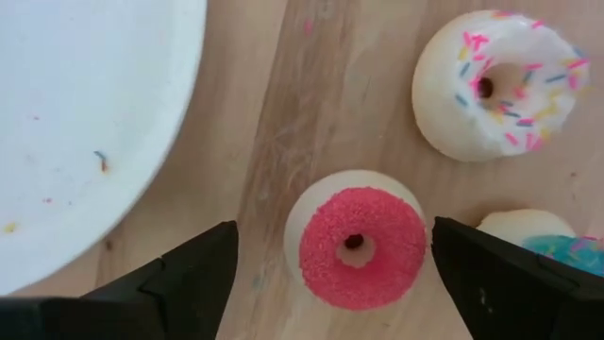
1. What would you say the width of the tiny pink-white donut @ column 498, row 83 is? (in cm) Answer in JSON.
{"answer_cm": 5.0}
2. Measure how far the tiny pink-white donut @ column 498, row 83 and the tiny red donut @ column 363, row 244 are from each other. (in cm) Answer in JSON.
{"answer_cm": 7.2}
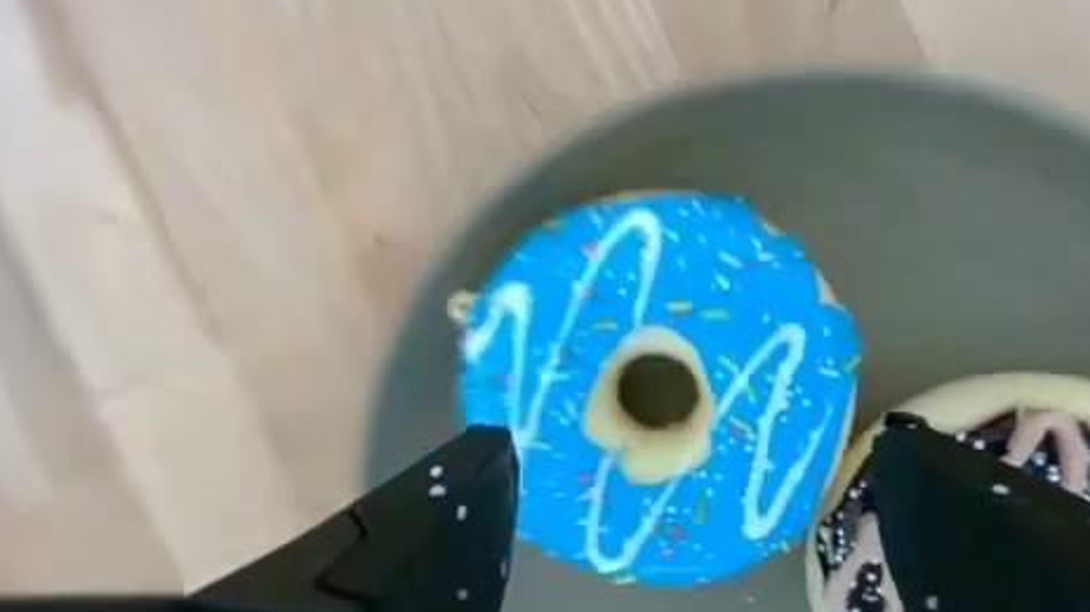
3. What would you say the width of the blue donut is? (in cm) Answer in JSON.
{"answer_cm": 8.3}
4. Measure how far the grey plate @ column 1041, row 238 and the blue donut @ column 655, row 384 are from each other. (in cm) Answer in JSON.
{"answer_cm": 8.8}
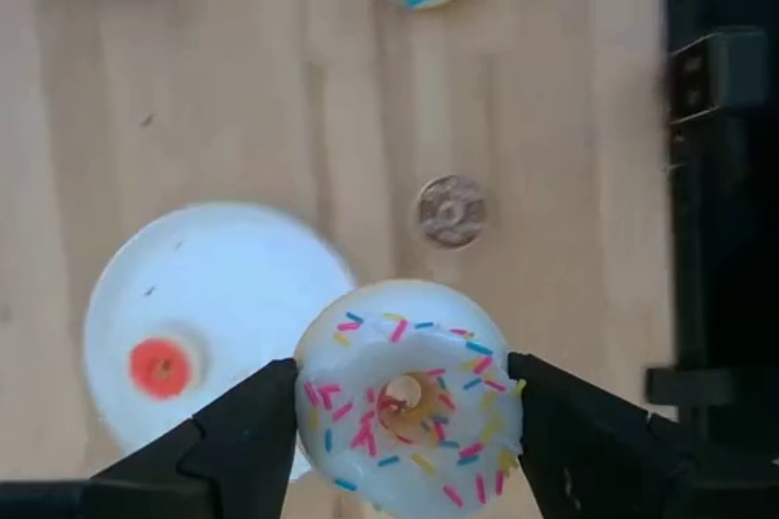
5. What would you say the width of the tiny red donut is? (in cm) Answer in JSON.
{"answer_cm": 4.1}
6. Measure how far the white plate @ column 197, row 292 and the tiny red donut @ column 160, row 366 are from each other. (in cm) Answer in JSON.
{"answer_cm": 5.5}
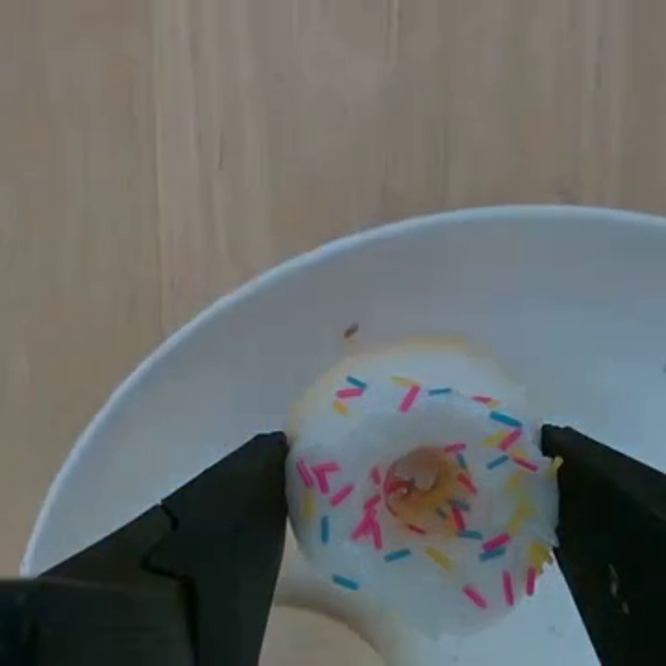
7. What would you say the width of the tiny white-iced donut is? (in cm) Answer in JSON.
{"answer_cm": 4.2}
